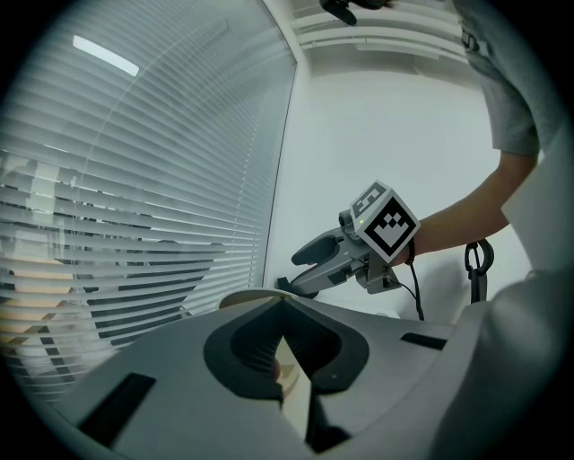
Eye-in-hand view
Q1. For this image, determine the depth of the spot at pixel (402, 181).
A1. 516mm

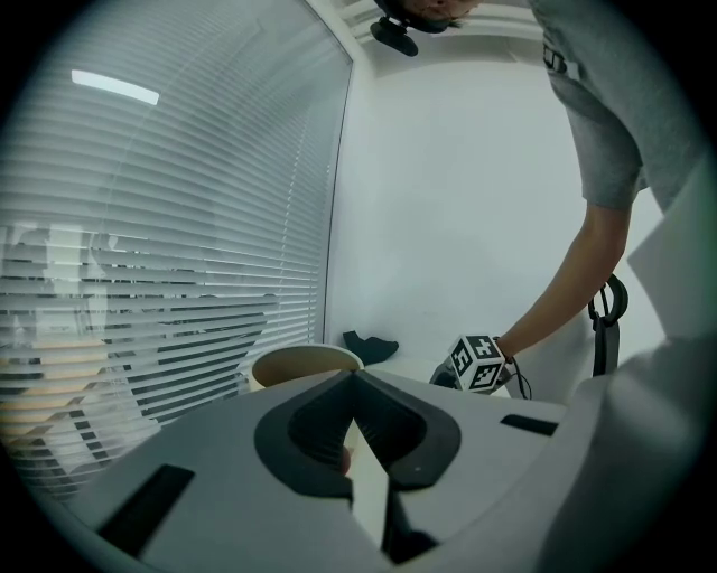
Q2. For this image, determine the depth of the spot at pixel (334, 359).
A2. 332mm

